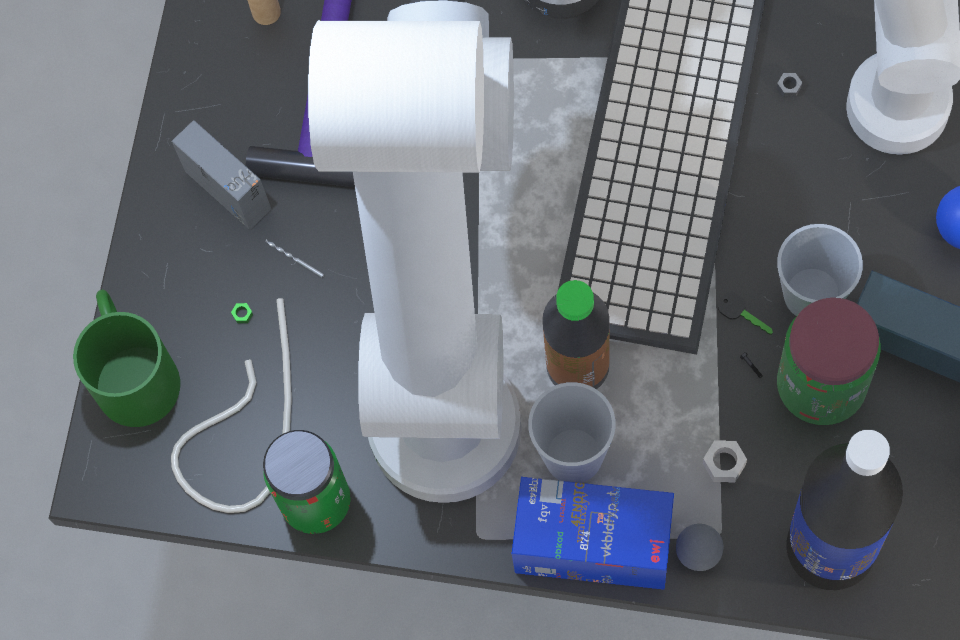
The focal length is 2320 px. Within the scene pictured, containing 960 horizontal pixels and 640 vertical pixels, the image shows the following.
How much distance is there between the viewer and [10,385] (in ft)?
10.004

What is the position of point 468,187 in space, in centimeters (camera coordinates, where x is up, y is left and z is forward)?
(11.9, 1.0, 208.8)

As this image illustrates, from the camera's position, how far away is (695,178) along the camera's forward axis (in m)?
2.058

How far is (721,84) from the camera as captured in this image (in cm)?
208.7

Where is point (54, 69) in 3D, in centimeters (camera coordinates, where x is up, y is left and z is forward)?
(34.5, 58.6, 319.6)

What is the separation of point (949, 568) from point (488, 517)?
0.391 m

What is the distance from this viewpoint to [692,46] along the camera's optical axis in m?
2.100

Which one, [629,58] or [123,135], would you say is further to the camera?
[123,135]

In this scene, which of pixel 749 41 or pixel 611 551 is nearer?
pixel 611 551

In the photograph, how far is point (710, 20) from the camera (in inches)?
83.11

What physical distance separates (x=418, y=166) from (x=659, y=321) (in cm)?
52.4

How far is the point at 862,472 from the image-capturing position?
5.525 feet

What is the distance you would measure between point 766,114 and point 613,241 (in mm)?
189

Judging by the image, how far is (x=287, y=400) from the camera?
2.025 metres

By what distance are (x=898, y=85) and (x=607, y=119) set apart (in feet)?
0.894

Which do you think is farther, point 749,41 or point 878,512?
point 749,41

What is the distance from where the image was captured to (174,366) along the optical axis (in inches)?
79.58
